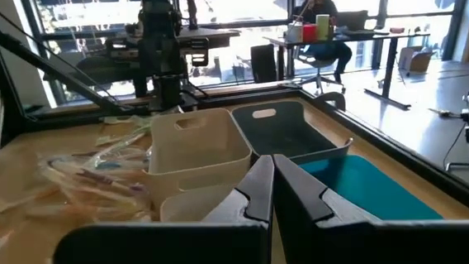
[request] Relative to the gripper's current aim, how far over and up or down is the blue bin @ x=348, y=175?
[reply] 120 mm right and 140 mm down should do it.
